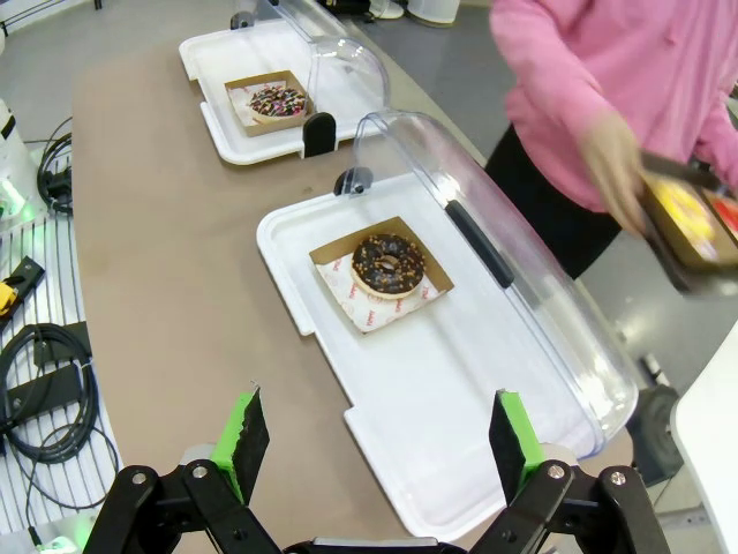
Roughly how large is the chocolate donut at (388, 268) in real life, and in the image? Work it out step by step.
Actual size ≈ 9.1 cm
Edge pixels: (352, 266), (423, 266)
Size in pixels = 423 - 352 = 71 px
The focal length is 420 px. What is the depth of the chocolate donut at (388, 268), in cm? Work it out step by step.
Distance = focal length · actual size / size in pixels = 420 · 9.1 / 71 = 53.8 cm
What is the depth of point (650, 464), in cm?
100.6
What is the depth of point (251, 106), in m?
0.643
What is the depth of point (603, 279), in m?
1.889
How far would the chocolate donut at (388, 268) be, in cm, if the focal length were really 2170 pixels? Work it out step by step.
Distance = focal length · actual size / size in pixels = 2170 · 9.1 / 71 = 278.1 cm
